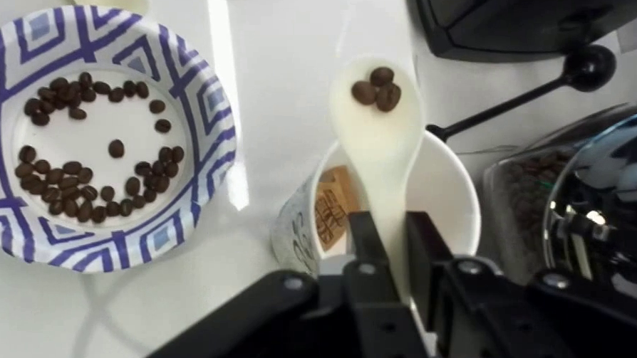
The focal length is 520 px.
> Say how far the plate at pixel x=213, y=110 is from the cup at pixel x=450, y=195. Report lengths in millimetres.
139 mm
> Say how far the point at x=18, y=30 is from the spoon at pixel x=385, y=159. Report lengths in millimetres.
207 mm
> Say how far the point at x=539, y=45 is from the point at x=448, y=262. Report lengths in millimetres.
323 mm
